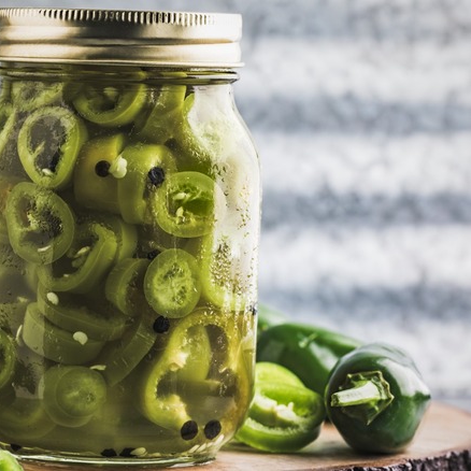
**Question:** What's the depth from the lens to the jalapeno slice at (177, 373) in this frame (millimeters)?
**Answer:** 561

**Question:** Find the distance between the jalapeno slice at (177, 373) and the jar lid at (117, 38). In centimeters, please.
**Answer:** 9.6

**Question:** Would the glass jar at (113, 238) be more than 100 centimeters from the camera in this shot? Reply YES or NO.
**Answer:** NO

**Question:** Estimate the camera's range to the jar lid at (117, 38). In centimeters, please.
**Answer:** 55.5

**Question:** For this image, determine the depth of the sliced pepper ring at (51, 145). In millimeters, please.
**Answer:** 557

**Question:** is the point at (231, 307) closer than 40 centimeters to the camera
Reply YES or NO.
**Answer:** NO

